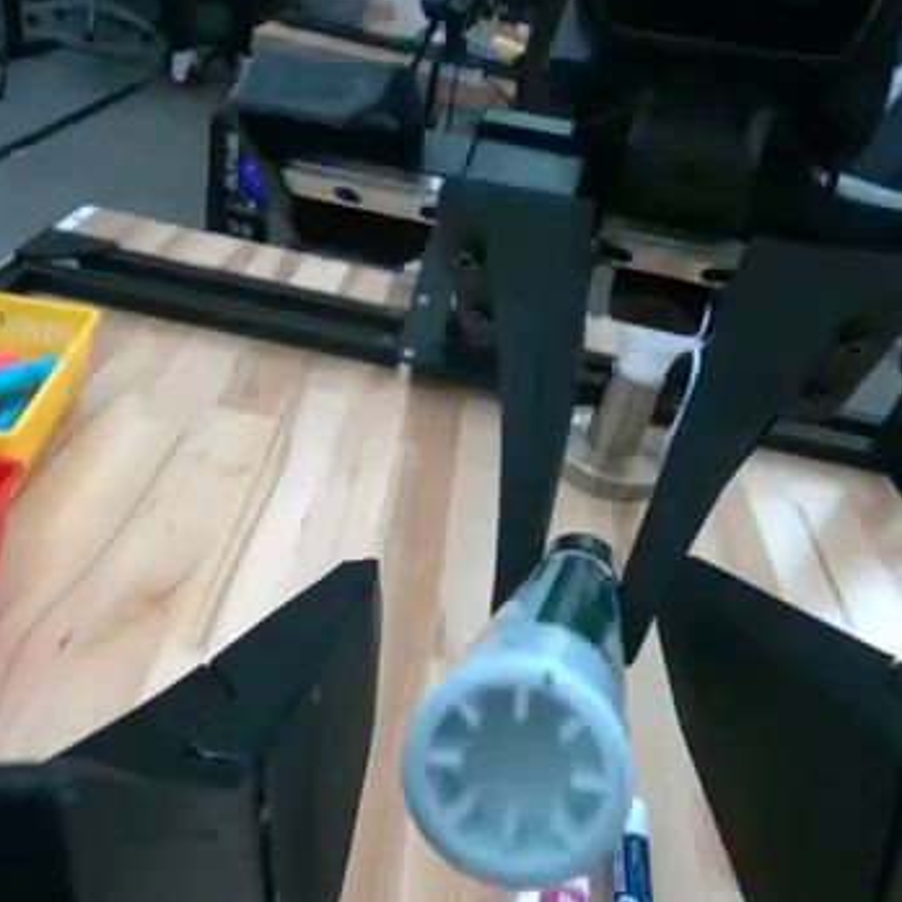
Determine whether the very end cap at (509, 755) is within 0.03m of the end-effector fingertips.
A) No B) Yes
A
